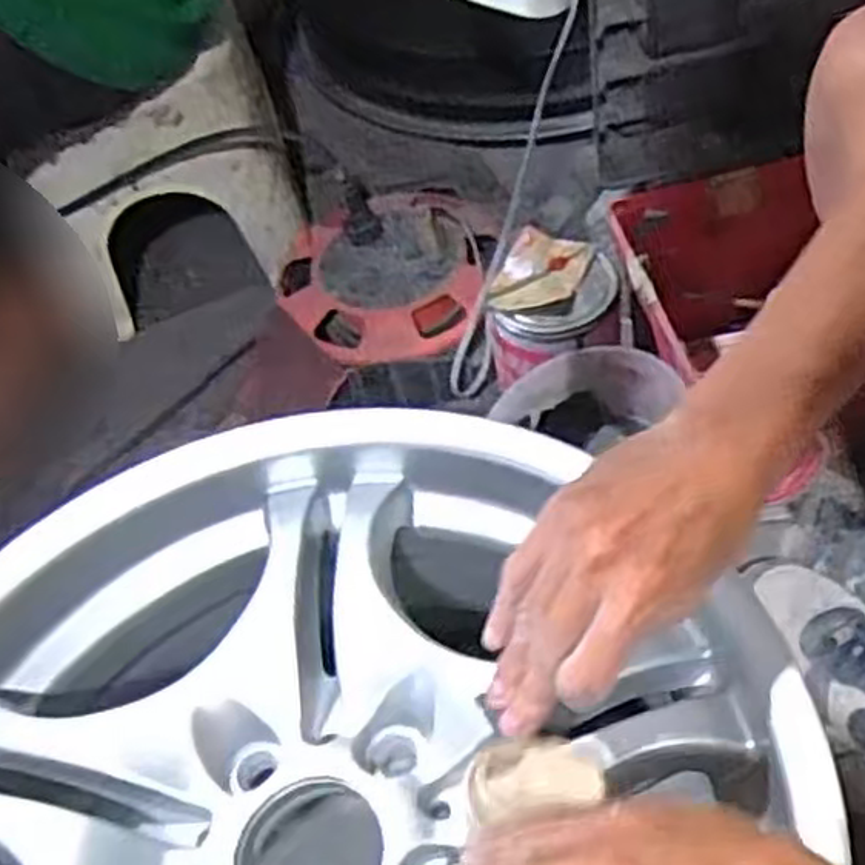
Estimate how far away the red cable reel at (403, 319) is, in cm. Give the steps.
Opposite edges: (278, 278), (483, 278)
Actual span ≈ 17.4 cm
Apparent span = 483 - 278 = 205 px
Focal length ≈ 1030 px
Depth = focal length · actual span / apparent span = 1030 · 17.4 / 205 = 87.4 cm
